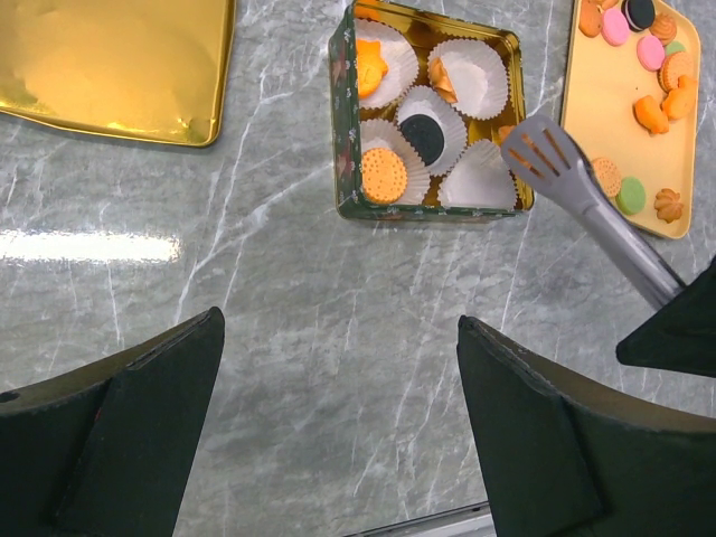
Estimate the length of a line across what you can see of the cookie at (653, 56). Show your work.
Real span ~ 4.4 cm
Edge pixels: (643, 37), (659, 68)
Apparent span = sqrt((659 - 643)**2 + (68 - 37)**2) = 35 px
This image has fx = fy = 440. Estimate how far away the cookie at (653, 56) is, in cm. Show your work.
Distance from the camera = focal length * real span / apparent span = 440 * 4.4 / 35 = 55.3 cm
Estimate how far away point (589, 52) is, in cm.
51.2
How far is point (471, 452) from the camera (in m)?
0.41
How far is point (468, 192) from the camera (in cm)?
40.3
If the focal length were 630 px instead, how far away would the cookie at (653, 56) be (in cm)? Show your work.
Distance from the camera = focal length * real span / apparent span = 630 * 4.4 / 35 = 79.2 cm
